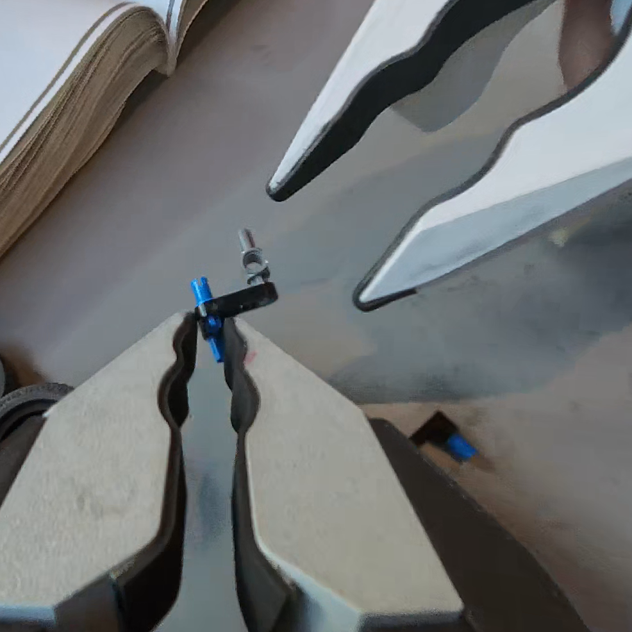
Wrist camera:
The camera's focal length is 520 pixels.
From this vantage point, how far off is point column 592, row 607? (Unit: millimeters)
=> 154 mm or so.
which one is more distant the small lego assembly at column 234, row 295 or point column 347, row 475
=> The farther one is the small lego assembly at column 234, row 295.
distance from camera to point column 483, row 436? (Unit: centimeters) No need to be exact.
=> Around 18 cm.
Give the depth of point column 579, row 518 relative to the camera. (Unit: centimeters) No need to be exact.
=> That's 17 cm.
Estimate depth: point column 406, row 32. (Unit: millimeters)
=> Point column 406, row 32 sits about 145 mm away.
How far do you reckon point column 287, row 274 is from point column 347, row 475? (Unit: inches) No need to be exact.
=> Close to 5 in.
